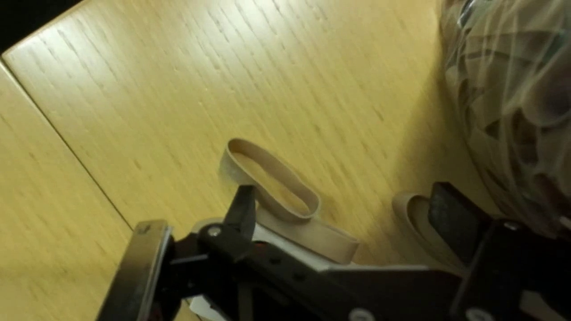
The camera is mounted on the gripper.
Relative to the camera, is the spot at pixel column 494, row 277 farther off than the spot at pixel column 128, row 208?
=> Nope.
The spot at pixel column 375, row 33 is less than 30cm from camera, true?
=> Yep.
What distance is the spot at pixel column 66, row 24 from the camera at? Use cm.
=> 15.6
